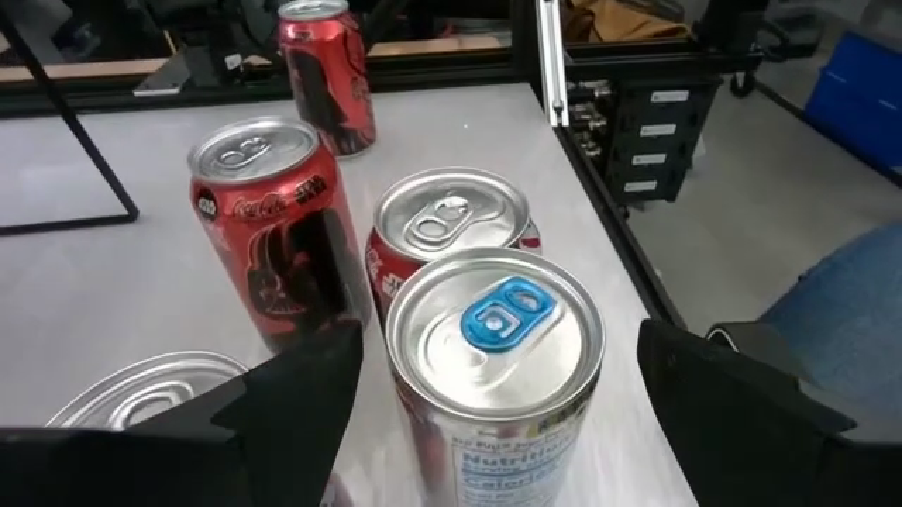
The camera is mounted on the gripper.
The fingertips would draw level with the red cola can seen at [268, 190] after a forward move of 8.3 centimetres.
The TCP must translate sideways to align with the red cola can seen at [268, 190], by 8.5 centimetres to the left.
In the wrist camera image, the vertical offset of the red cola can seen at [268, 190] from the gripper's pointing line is 1.9 centimetres up.
